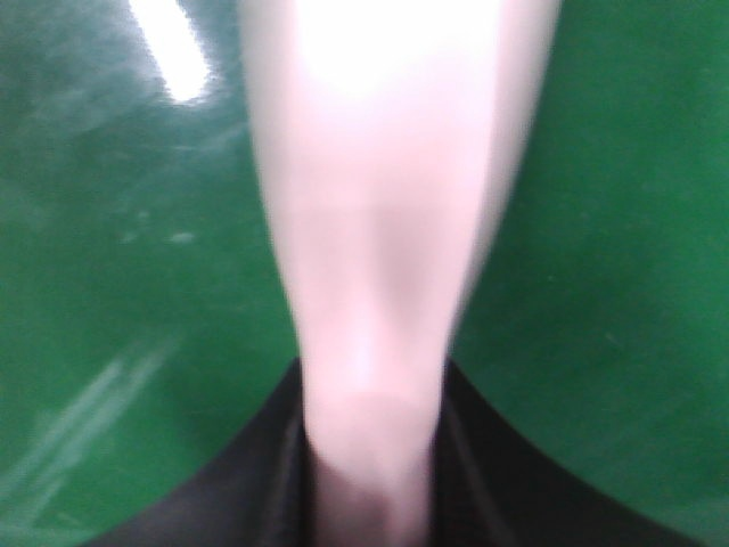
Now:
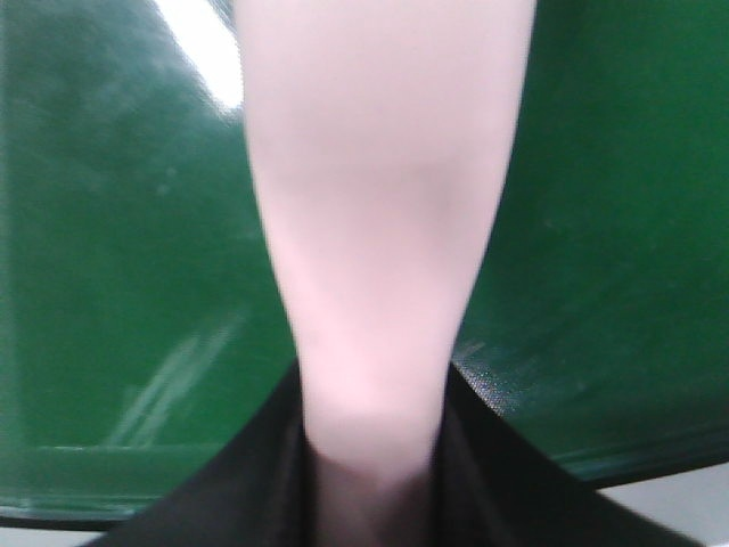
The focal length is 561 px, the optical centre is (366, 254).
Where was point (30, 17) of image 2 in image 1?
out of view
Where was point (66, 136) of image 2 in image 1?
[3, 149]
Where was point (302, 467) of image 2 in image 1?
on the gripper
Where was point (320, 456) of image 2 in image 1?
moved
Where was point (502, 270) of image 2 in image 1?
[538, 375]
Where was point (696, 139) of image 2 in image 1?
out of view
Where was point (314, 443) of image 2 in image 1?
moved
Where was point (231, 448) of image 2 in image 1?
on the gripper
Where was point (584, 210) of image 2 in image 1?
[644, 316]
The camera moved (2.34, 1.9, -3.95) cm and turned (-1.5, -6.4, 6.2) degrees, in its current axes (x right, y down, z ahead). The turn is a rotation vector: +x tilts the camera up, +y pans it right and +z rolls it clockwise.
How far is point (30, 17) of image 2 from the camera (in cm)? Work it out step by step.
In image 1: out of view, so can't triangulate
Depth ≈ 18.2 cm
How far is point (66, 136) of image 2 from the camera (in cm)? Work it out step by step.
In image 1: (3, 149)
Lens distortion: small
Without the rotation = (3, 149) rotated by (1.5, 6.4, -6.2) degrees = (76, 175)
Disparity in y = 175 - 136 = 39 px
Pixels from centre = 175 - 254 = -79 px
Depth = (focal length · move down - pixels from centre · move ahead) / disparity = (561 · 1.9 - (-79) · (-3.95)) / 39 = (1065.9 - 312.05) / 39 = 753.85 / 39 = 19.3 cm
